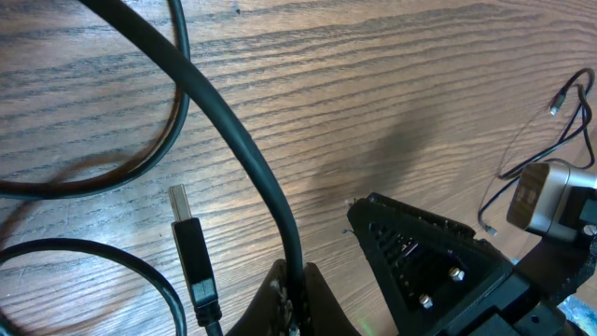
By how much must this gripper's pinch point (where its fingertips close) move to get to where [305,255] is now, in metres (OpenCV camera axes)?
(0.006, 0.036, 0.151)

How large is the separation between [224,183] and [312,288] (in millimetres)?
110

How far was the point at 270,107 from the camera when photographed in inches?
6.48

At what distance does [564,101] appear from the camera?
0.437m

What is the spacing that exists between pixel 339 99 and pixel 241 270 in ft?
0.437

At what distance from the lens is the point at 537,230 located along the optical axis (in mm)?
168

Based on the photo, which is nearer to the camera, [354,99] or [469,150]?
[354,99]

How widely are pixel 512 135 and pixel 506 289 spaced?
1.026 feet

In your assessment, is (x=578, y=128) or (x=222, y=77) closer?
(x=222, y=77)

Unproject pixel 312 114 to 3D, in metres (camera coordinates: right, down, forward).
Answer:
(0.008, -0.033, 0.184)

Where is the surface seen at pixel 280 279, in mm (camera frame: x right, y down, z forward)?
(-5, 28, 77)

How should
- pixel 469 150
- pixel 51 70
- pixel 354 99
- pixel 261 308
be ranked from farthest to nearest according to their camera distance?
pixel 469 150
pixel 354 99
pixel 51 70
pixel 261 308

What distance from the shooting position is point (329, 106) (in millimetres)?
188

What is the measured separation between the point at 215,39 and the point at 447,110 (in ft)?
0.711

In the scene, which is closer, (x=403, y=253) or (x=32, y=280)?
(x=32, y=280)

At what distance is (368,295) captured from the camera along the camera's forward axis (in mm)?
359

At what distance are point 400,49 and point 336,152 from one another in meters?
0.081

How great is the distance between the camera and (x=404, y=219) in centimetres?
17.2

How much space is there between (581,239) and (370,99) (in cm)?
13.9

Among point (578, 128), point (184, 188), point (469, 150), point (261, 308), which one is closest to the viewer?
point (261, 308)

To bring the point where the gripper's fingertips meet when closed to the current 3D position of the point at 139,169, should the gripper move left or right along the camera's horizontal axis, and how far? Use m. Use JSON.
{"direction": "left", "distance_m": 0.072}

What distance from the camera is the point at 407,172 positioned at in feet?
0.914

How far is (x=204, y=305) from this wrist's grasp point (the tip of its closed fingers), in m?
0.041

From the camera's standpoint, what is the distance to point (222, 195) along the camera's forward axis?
0.173 m

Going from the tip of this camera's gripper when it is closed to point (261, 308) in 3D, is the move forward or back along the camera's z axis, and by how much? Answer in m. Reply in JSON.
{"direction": "back", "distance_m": 0.032}

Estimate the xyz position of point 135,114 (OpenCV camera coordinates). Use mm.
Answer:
(-70, -23, 128)

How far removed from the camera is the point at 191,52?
0.425 feet
